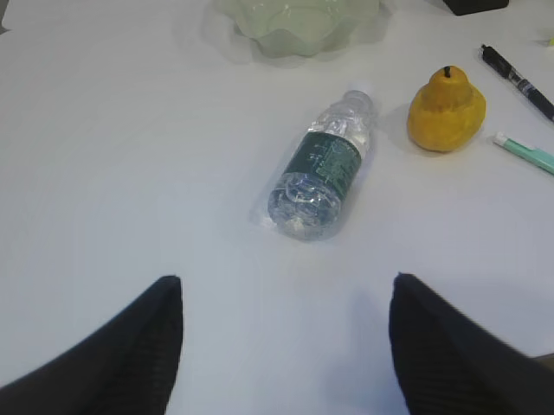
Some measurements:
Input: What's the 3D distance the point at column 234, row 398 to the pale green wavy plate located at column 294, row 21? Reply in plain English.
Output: Roughly 47.4 cm in a straight line.
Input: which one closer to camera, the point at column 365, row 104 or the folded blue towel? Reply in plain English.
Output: This photo doesn't show any folded blue towel.
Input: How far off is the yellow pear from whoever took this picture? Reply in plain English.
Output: Somewhere near 38.6 cm.
